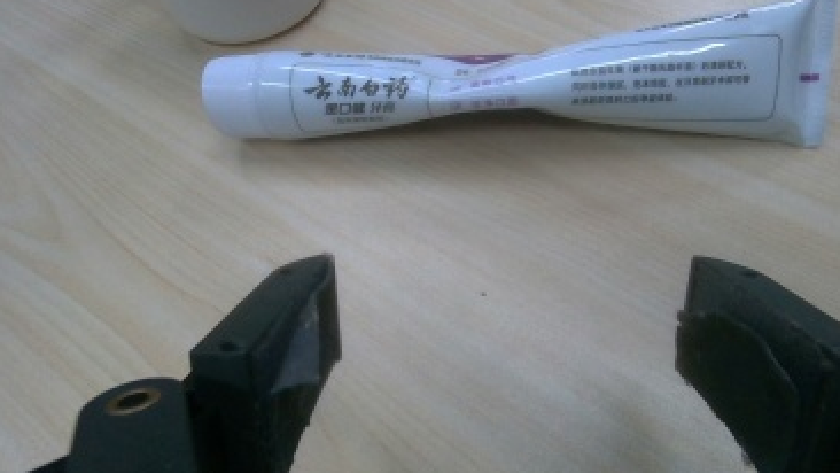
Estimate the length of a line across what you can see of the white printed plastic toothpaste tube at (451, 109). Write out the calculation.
Physical span ≈ 19.1 cm
Edge pixels: (232, 135), (830, 65)
Span in the image = √((830 − 232)² + (135 − 65)²) = 602 px
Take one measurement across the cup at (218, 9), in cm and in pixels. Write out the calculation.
Physical span ≈ 5.9 cm
Edge pixels: (166, 9), (313, 9)
Span in the image = 313 − 166 = 147 px
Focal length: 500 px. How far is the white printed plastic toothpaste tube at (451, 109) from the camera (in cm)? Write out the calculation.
Depth = focal length × physical span ÷ span in the image = 500 × 19.1 ÷ 602 = 15.9 cm
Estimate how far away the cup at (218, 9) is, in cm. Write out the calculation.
Depth = focal length × physical span ÷ span in the image = 500 × 5.9 ÷ 147 = 20.1 cm
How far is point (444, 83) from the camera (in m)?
0.152
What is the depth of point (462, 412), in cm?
12.8
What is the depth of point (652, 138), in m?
0.166
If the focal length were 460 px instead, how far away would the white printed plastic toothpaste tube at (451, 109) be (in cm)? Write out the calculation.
Depth = focal length × physical span ÷ span in the image = 460 × 19.1 ÷ 602 = 14.6 cm
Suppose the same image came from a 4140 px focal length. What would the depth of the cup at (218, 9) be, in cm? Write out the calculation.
Depth = focal length × physical span ÷ span in the image = 4140 × 5.9 ÷ 147 = 166.2 cm
